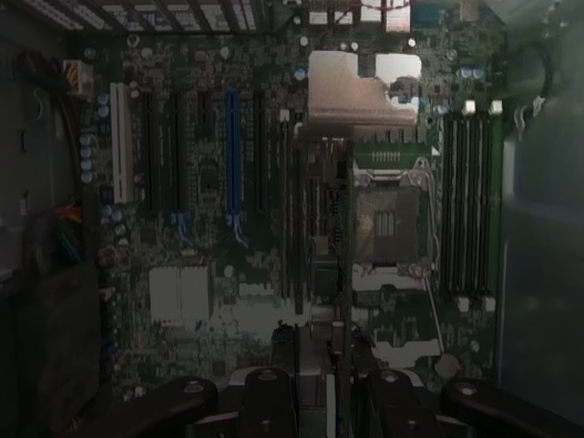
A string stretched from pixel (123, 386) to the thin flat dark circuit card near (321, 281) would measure 11 inches.
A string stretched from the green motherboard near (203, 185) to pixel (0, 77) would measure 6 inches.
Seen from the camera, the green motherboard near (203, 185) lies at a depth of 13 inches.
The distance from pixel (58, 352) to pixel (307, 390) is 8 inches.
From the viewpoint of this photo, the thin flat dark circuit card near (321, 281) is 5 inches away.
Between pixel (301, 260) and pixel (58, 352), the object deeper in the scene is pixel (301, 260).
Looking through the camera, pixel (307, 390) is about 5 inches away.
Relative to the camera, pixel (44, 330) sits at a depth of 10 inches.
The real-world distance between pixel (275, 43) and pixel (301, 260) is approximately 6 inches.
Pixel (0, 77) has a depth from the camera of 10 inches.
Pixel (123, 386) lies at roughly 14 inches from the camera.
